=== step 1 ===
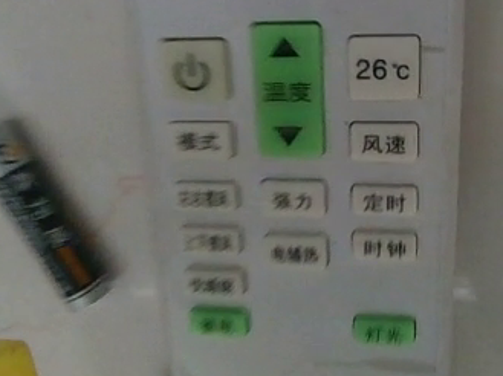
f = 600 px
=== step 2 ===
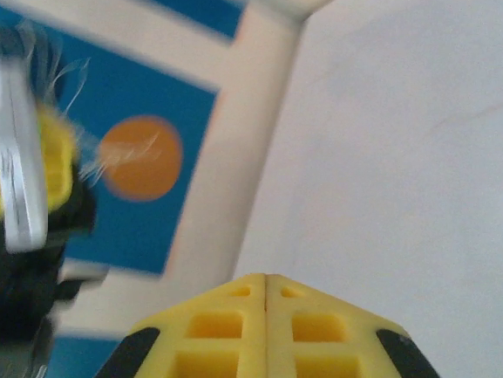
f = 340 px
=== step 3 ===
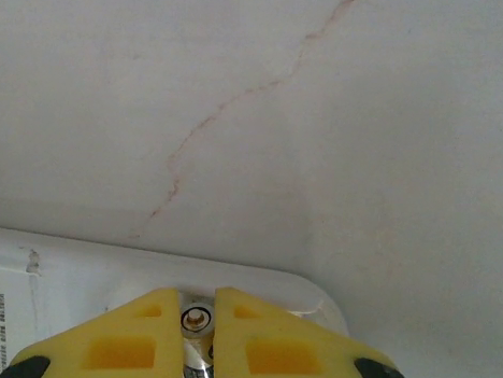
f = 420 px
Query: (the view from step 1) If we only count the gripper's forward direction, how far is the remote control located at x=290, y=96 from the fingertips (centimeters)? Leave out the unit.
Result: 2.2
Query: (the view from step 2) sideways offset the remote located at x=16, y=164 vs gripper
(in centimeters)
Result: left: 14.4
